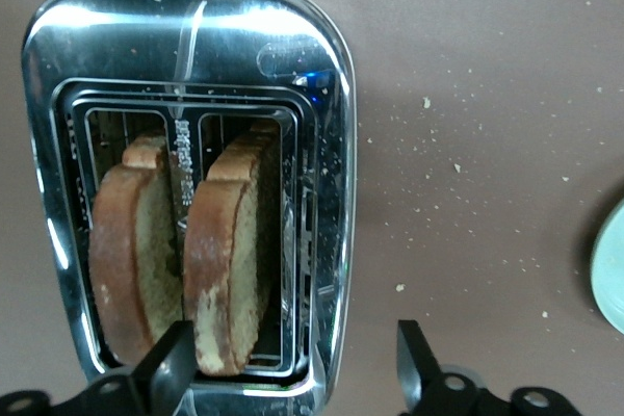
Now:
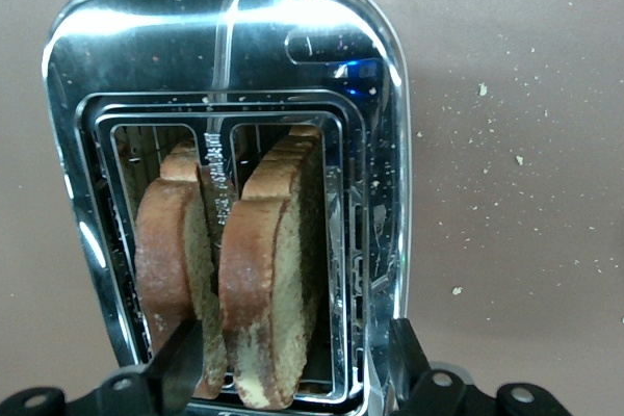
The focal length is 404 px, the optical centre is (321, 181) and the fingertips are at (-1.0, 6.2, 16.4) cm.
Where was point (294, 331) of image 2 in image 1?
[248, 304]
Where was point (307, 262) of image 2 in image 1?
[262, 246]
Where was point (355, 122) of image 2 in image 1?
[309, 117]
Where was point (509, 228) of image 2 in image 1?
[447, 229]
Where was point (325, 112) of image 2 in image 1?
[283, 107]
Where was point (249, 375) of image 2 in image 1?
[206, 337]
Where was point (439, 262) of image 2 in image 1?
[384, 260]
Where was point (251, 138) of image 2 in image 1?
[215, 131]
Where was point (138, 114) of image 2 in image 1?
[113, 100]
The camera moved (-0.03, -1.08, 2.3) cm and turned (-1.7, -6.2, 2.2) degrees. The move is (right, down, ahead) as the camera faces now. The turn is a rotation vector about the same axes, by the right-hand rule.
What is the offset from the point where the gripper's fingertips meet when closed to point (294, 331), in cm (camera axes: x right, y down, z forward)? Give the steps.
Same point in image 1: (248, 304)
Lens distortion: small
Corrected for the turn = (248, 304) rotated by (1.7, 6.2, -2.2) degrees = (297, 291)
Shift in y = 291 - 331 = -40 px
Pixels from centre = 291 - 181 = 110 px
Depth = (focal length * move down - pixels from centre * move ahead) / shift = (404 * (-1.08) - 110 * 2.3) / (-40) = (-436.32 - 253) / (-40) = -689.32 / (-40) = 17.2 cm
Right of the camera = (x - centre x) * depth / focal length = (294 - 321) * 17.2 / 404 = -1.1 cm
Down from the camera = (y - centre y) * depth / focal length = (331 - 181) * 17.2 / 404 = 6.4 cm
Offset = (right, down, depth) - fingertips = (-1.1, 6.4, 17.2) - (-1.0, 6.2, 16.4) = (-0.1, 0.2, 0.8) cm
Between the fingers? maybe
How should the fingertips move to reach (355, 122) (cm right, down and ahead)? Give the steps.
Same point in image 1: (309, 117)
Lens distortion: small
Corrected for the turn = (309, 117) rotated by (1.7, 6.2, -2.2) degrees = (350, 104)
Shift in y = 104 - 122 = -18 px
Pixels from centre = 104 - 181 = -77 px
Depth = (focal length * move down - pixels from centre * move ahead) / shift = (404 * (-1.08) - (-77) * 2.3) / (-18) = (-436.32 - (-177.1)) / (-18) = -259.22 / (-18) = 14.4 cm
Right of the camera = (x - centre x) * depth / focal length = (355 - 321) * 14.4 / 404 = 1.2 cm
Down from the camera = (y - centre y) * depth / focal length = (122 - 181) * 14.4 / 404 = -2.1 cm
Offset = (right, down, depth) - fingertips = (1.2, -2.1, 14.4) - (-1.0, 6.2, 16.4) = (2.2, -8.3, -2.0) cm
Between the fingers? no
